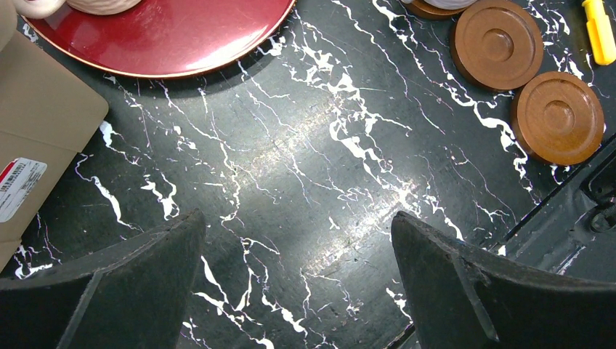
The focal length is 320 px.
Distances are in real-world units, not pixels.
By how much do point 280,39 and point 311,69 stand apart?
0.047 m

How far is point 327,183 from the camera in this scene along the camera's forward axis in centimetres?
32.8

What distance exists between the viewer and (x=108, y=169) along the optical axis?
30.5 centimetres

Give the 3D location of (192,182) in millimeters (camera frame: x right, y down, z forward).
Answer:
(-109, 4, 313)

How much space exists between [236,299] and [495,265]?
270 mm

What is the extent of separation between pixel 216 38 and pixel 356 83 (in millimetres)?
155

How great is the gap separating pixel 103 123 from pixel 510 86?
43.7 centimetres

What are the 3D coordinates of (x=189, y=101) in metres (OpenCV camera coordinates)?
(-0.116, -0.078, 0.320)

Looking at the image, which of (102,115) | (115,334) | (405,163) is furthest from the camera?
(405,163)

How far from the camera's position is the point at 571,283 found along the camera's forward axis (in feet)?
0.221

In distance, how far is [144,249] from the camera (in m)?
0.094

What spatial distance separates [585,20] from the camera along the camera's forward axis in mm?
384

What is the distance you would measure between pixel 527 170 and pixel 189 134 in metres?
0.375

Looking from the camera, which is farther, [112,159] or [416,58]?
[416,58]

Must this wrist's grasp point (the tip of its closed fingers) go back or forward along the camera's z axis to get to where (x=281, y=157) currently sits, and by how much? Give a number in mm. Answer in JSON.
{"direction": "forward", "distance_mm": 176}

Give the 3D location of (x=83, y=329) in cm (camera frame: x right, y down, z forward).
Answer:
(-4.7, 3.3, 6.7)

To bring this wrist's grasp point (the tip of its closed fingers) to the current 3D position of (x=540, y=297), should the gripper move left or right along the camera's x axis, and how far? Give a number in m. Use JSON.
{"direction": "right", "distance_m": 0.046}

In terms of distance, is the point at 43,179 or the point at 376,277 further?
the point at 376,277

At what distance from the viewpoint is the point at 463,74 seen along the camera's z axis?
1.164 ft

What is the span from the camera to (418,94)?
13.76 inches

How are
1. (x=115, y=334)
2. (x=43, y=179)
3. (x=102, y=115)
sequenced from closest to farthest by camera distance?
(x=115, y=334) → (x=43, y=179) → (x=102, y=115)

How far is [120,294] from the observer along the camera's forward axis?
3.20 inches

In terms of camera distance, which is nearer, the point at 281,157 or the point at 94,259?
the point at 94,259

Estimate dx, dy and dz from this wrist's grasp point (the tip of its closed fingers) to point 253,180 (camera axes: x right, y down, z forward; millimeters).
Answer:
(-47, -15, 170)

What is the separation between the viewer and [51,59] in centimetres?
21.5

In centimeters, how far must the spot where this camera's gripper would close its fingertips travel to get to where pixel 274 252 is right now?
17.7

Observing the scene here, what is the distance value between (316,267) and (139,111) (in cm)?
23.7
